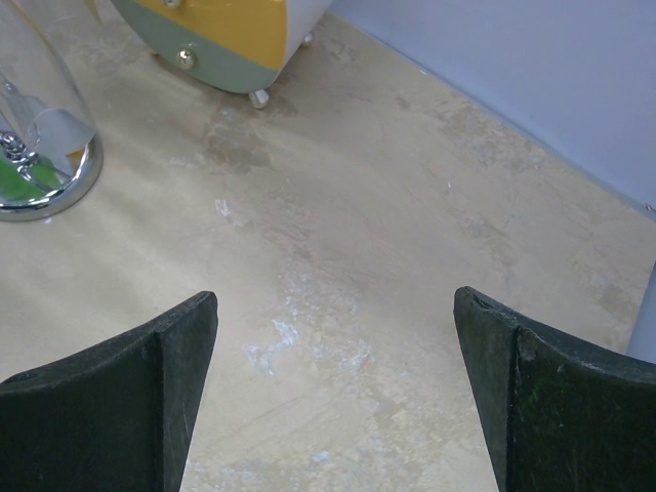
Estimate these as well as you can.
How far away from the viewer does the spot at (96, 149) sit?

45.4 cm

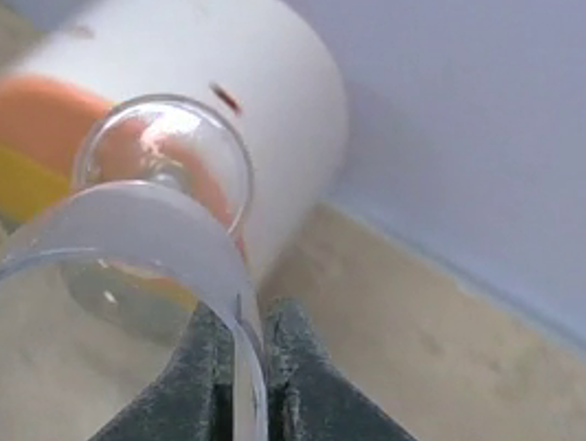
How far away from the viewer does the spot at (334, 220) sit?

81.7 cm

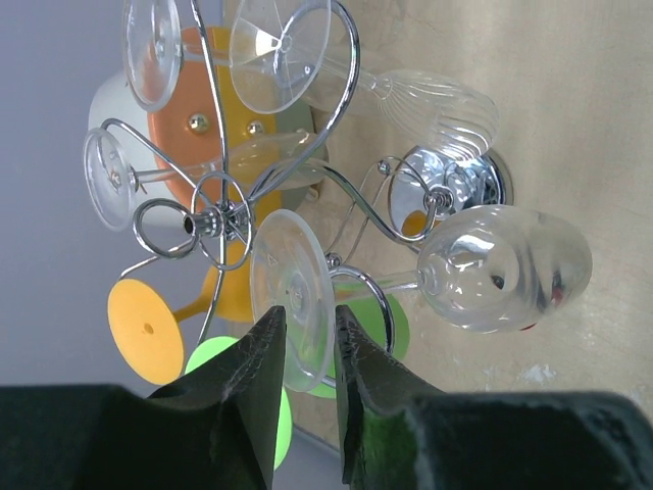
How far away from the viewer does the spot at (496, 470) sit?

2.9 cm

